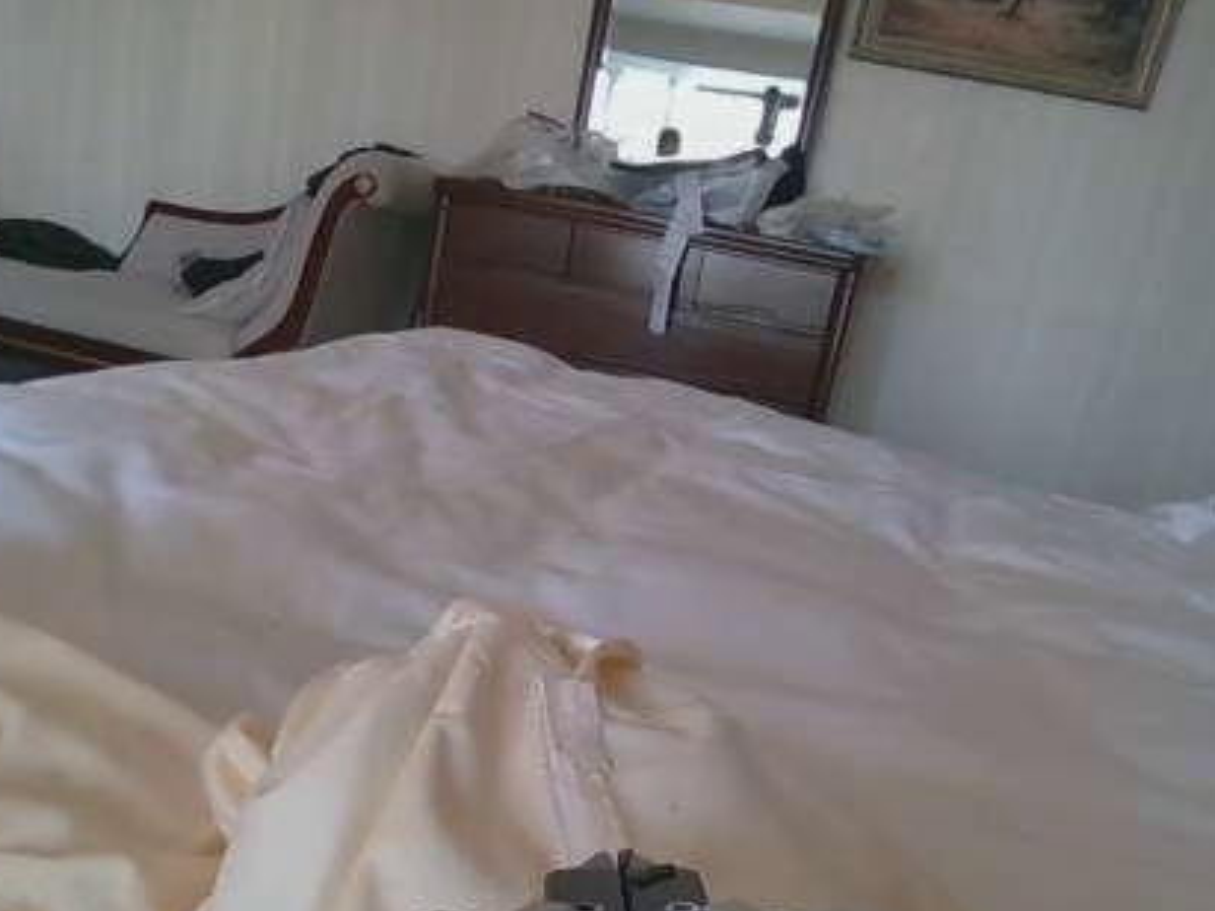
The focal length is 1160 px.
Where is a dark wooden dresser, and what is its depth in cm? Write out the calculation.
Position in the image: (554, 273)
Opposite edges: (436, 248), (843, 339)
Apparent span = sqrt((843 - 436)^2 + (339 - 248)^2) = 417 px
Actual span ≈ 114.0 cm
Depth = focal length * actual span / apparent span = 1160 * 114.0 / 417 = 317.1 cm
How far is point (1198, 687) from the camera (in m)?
0.715
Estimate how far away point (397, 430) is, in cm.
103.4
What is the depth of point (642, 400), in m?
1.504
